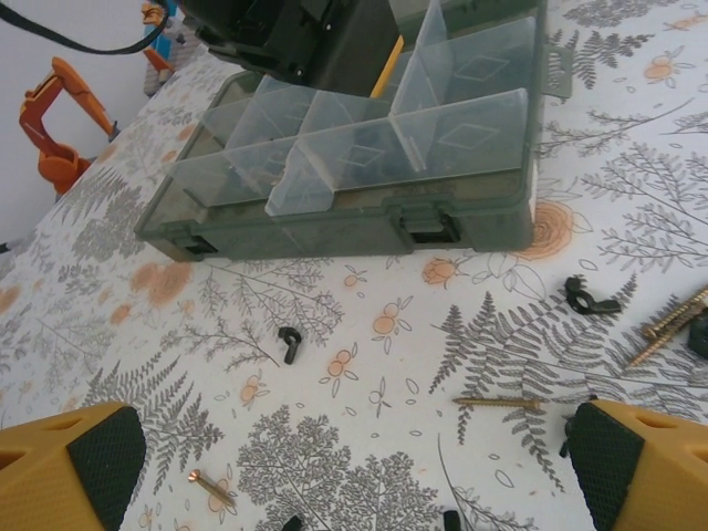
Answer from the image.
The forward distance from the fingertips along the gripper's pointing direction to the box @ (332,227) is 17.3cm.
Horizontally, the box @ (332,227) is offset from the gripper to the left.
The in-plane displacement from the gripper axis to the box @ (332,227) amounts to 1.4cm left and 2.3cm down.
